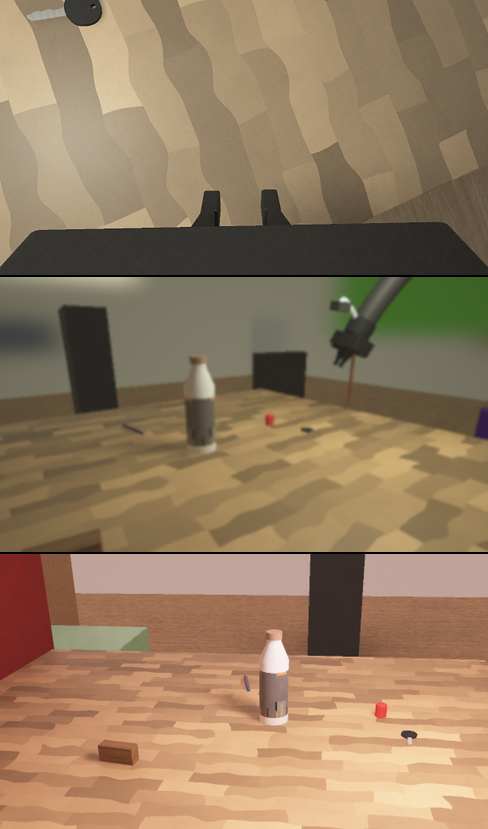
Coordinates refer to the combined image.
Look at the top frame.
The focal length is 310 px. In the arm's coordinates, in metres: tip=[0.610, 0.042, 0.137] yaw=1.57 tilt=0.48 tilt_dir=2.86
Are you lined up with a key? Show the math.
Key: at (73, 12)
Going straight down, the gripper lands at: (217, 176)
Error right in the picture ~ -0.117 m
Error up in the picture ~ 0.137 m
Picture right, in the arm's axes = (cos(yaw), sin(yaw)) = (cos(1.57), sin(1.57)) = (0.001, 1.000)
Picture up, in the arm's axes = (-sin(yaw), cos(yaw)) = (-1.000, 0.001)
Move = error right * picture right + error up * picture up = -0.117 * (0.001, 1.000) + 0.137 * (-1.000, 0.001) = (-0.137, -0.117) m
New position = tip + move = (0.610, 0.042) + (-0.137, -0.117) = (0.473, -0.075) m
Distance to move = sqrt((-0.137)**2 + (-0.117)**2) = 0.180 m
Lined up (within 0.02 m)? 0.180 >= 0.02, so no
